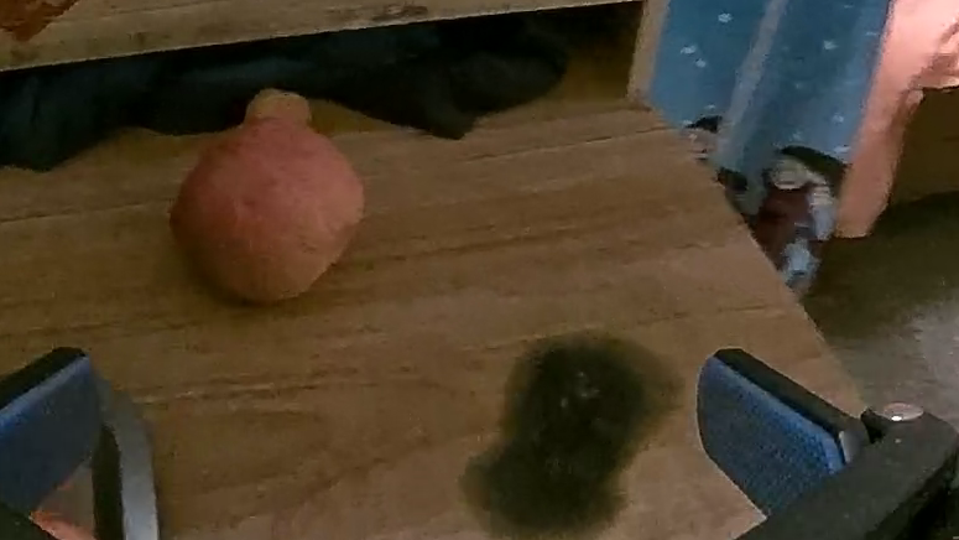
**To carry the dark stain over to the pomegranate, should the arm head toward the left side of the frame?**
Yes.

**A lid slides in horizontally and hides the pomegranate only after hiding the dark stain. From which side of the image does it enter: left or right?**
Right.

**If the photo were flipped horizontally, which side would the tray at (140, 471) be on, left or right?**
Right.

